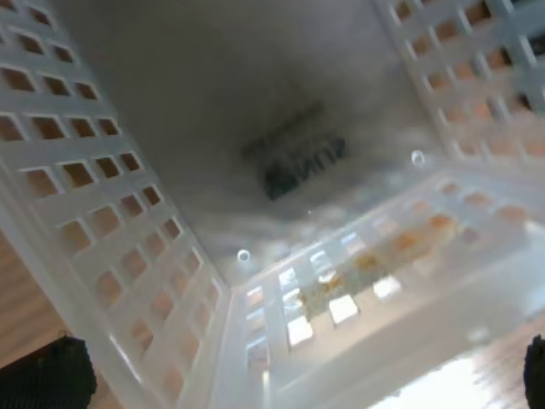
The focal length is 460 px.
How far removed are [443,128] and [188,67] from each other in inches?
3.89

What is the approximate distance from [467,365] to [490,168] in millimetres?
92

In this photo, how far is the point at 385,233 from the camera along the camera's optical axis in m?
0.158

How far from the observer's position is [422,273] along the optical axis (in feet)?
0.404

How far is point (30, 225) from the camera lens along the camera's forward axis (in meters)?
0.096

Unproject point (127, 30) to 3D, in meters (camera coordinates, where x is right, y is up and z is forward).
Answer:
(-0.052, 0.063, 0.170)

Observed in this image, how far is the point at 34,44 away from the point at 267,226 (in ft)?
0.321

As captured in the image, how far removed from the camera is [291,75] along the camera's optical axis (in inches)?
6.82

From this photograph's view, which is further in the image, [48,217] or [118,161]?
[118,161]

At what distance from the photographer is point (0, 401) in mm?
72

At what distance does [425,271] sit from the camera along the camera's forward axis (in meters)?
0.123

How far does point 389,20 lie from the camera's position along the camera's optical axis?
0.168 meters

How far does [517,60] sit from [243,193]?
0.342 ft

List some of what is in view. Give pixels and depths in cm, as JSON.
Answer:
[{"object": "translucent perforated plastic basket", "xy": [315, 158], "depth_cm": 17.8}]

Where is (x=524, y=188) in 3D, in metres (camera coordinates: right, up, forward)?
(0.074, 0.005, 0.130)

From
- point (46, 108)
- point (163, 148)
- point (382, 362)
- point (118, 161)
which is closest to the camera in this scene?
point (382, 362)

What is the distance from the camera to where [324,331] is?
12.3cm

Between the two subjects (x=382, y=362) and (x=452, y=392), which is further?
(x=452, y=392)
